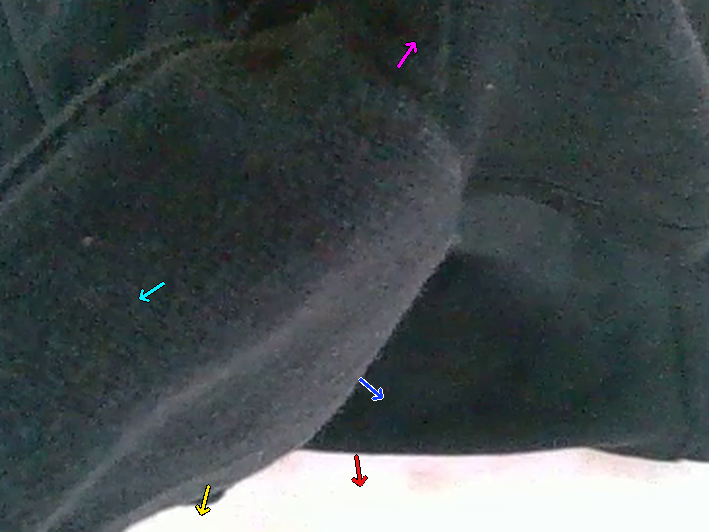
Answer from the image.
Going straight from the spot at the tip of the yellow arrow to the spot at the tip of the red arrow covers 2 inches.
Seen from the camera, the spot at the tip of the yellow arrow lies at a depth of 9 inches.
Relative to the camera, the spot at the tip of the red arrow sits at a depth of 9 inches.
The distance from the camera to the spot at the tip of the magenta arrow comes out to 3 inches.
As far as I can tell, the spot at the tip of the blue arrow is 9 inches from the camera.
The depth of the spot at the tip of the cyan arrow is 3 inches.
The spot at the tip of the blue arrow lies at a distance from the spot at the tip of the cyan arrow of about 6 inches.
